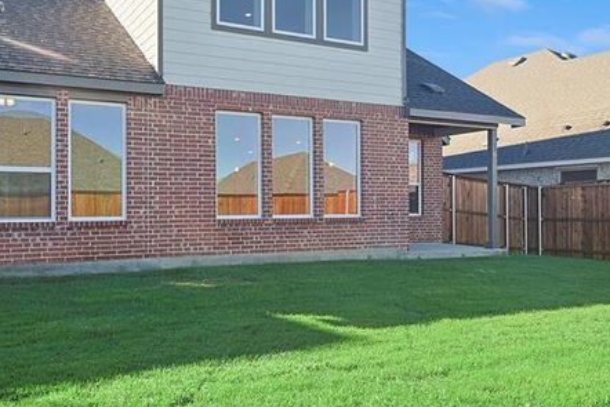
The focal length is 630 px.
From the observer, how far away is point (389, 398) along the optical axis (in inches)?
160

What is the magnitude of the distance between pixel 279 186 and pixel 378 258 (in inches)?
99.0

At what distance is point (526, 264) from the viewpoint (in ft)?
42.3

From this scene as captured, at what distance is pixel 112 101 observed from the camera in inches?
397

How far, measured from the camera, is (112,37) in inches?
446

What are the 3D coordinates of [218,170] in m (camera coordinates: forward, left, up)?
(11.13, 1.56, 0.59)

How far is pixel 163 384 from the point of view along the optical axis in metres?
4.16

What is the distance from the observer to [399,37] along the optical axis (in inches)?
513

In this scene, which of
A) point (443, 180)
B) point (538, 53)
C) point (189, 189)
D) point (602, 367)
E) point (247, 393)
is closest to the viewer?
point (247, 393)

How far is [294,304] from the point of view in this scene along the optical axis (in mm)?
7409

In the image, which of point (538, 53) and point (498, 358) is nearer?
point (498, 358)

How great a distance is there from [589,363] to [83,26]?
9.90 meters

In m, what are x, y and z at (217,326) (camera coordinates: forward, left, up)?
(6.09, 0.87, -1.20)

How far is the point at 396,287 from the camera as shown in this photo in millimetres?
8933

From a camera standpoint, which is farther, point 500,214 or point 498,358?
point 500,214

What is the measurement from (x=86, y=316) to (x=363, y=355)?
9.73 ft

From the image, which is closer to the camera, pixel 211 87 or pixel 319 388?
pixel 319 388

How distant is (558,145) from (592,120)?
5.08ft

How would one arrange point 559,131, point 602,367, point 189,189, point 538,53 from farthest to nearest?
point 538,53 > point 559,131 > point 189,189 > point 602,367

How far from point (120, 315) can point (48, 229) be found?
12.3 feet

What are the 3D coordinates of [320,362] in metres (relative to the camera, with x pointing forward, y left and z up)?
(4.91, -0.11, -1.22)

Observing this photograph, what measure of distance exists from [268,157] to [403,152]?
3.13 m

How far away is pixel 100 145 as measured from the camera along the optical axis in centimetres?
1003
